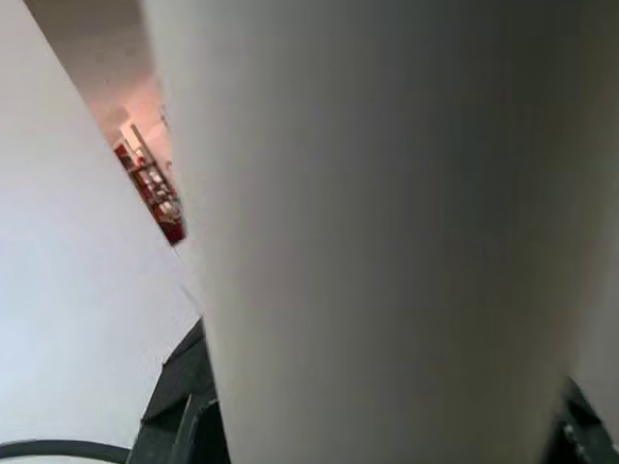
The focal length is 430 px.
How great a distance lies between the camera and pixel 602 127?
5.1cm

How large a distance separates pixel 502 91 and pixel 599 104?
0.015m

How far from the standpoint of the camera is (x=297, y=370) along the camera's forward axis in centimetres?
5.8

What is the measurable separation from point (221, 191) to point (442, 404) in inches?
1.56

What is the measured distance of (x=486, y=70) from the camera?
0.041 m

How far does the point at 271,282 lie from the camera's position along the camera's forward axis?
5.4 cm

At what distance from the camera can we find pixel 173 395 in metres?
0.067

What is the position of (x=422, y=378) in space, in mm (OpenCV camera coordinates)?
(14, 18, 54)

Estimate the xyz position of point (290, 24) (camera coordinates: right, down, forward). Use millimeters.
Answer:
(-2, -21, 42)

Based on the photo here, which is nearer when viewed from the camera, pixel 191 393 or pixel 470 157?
pixel 470 157

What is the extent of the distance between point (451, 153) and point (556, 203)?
0.050ft

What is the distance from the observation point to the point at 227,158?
51 mm

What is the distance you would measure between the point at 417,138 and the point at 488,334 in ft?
0.086

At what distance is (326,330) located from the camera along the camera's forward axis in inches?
2.09

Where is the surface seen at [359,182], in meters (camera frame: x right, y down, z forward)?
(0.005, -0.005, 0.046)

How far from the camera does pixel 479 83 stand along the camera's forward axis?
0.042 meters

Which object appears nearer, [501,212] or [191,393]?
[501,212]

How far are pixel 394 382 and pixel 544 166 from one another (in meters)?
0.031

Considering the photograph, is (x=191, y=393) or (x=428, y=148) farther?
(x=191, y=393)

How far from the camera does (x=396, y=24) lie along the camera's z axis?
0.041 metres
